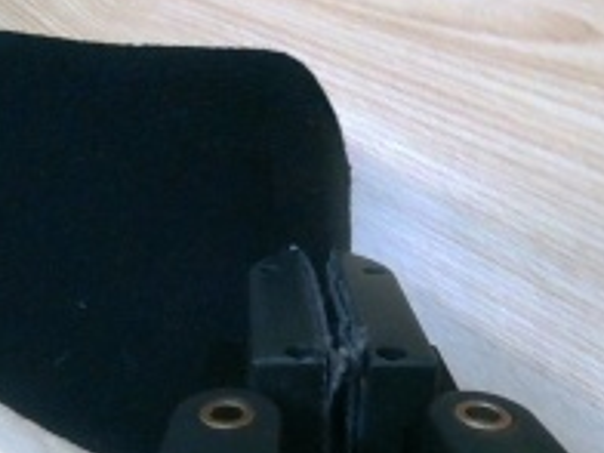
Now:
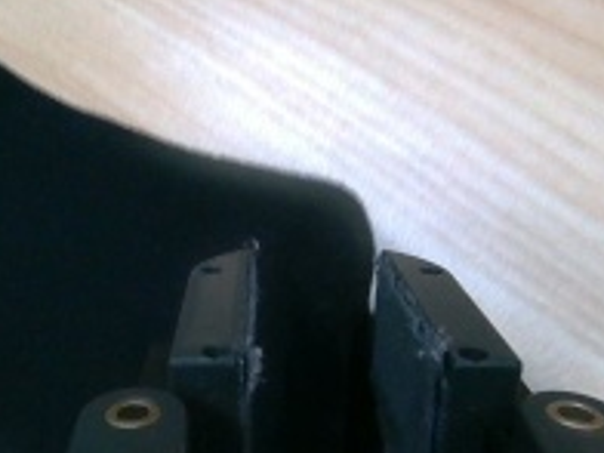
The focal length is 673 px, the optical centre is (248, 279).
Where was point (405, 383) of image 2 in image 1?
on the gripper
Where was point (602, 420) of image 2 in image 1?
on the gripper
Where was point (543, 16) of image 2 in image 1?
hidden
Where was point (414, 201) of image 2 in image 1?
out of view
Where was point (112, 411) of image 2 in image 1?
on the gripper
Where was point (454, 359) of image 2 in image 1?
on the gripper
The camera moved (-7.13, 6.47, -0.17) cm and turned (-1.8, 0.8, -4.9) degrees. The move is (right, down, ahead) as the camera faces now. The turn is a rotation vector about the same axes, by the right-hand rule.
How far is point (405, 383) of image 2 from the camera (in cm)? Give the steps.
In image 1: it moves with the camera, so can't triangulate
Depth by eye ≈ 8.6 cm
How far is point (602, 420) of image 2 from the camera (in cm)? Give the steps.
In image 1: it moves with the camera, so can't triangulate
Depth by eye ≈ 6.9 cm
